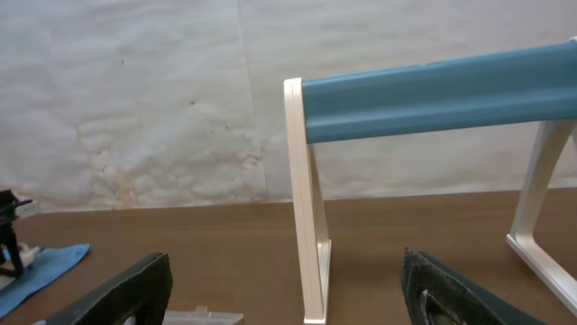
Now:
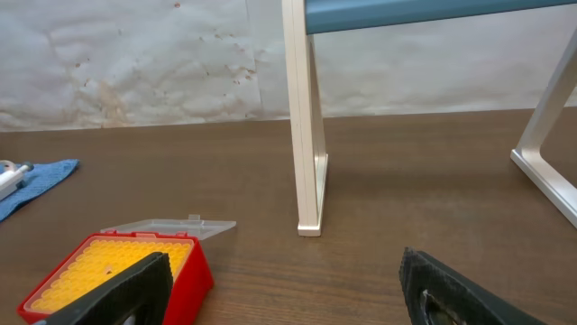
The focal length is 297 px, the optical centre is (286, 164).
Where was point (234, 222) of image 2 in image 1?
[241, 315]
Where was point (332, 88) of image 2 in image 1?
[332, 172]
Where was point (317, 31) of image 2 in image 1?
[317, 140]
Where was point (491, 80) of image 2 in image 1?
[479, 165]
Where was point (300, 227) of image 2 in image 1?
[306, 320]
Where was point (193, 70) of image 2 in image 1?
[204, 157]
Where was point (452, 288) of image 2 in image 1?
on the gripper
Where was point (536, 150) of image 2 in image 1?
[530, 236]
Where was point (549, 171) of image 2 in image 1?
[545, 259]
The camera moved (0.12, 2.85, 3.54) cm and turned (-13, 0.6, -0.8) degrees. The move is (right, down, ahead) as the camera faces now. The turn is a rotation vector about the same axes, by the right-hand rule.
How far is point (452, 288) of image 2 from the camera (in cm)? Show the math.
Match in image 1: it moves with the camera, so can't triangulate
Estimated depth ~ 7.3 cm
